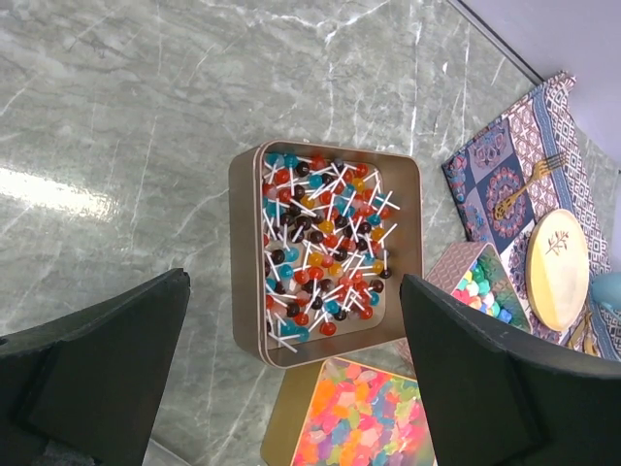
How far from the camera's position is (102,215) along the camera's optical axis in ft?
0.926

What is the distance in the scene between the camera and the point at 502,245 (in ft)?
1.862

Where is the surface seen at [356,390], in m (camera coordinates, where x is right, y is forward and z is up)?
(0.049, 0.390, -0.160)

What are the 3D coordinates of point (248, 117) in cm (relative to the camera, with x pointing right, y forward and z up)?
(-5.5, 34.7, 10.7)

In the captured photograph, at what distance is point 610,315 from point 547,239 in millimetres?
313

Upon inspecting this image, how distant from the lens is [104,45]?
0.283m

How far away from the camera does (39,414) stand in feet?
0.225

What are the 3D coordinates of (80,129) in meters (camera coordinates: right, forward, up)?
(-0.167, 0.274, 0.077)

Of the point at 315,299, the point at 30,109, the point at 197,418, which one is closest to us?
the point at 30,109

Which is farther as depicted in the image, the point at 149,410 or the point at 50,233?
the point at 50,233

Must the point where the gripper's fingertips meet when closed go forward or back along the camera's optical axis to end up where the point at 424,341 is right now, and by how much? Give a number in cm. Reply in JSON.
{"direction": "back", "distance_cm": 2.9}

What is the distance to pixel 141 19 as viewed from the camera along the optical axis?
297 millimetres

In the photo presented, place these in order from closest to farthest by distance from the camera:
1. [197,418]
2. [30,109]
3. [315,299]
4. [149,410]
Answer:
[149,410] → [30,109] → [197,418] → [315,299]

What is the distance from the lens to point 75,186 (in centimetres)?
27.3

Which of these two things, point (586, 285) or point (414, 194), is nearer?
point (414, 194)

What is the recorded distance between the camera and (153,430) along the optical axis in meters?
0.301

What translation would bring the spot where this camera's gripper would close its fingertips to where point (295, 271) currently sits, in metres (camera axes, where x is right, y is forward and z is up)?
(-0.007, 0.215, -0.017)

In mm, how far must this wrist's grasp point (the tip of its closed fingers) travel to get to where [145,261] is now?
194

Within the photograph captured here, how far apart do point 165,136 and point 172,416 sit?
22.8 cm

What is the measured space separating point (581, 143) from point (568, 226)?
7.28 inches

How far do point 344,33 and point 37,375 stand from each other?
42.8 centimetres

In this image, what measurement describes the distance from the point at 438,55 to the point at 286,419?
18.44 inches

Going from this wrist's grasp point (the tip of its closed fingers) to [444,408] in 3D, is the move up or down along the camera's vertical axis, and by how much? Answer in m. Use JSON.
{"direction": "down", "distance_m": 0.029}

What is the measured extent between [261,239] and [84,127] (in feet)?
0.501

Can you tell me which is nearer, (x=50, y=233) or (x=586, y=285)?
(x=50, y=233)

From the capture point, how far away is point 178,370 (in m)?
0.312

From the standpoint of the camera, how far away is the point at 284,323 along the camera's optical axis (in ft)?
1.146
